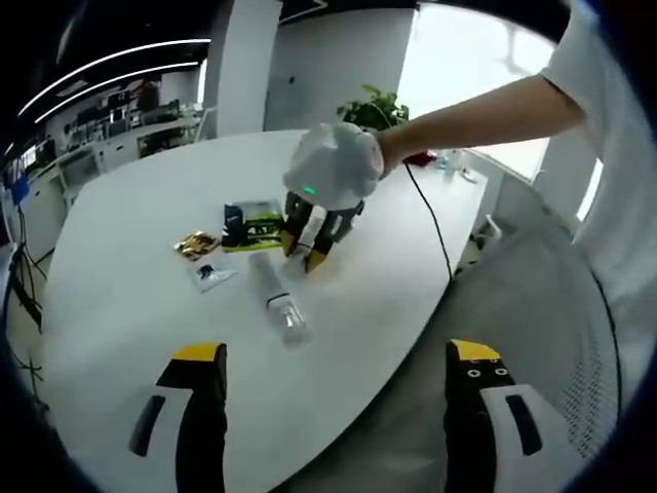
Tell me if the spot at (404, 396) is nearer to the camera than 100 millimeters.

No

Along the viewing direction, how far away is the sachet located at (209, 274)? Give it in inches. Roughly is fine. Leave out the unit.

11

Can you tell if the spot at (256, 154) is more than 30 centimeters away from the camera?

Yes

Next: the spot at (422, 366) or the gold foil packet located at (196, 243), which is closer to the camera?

spot at (422, 366)

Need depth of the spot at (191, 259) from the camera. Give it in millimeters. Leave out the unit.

287

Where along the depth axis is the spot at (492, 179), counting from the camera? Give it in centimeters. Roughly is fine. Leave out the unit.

176

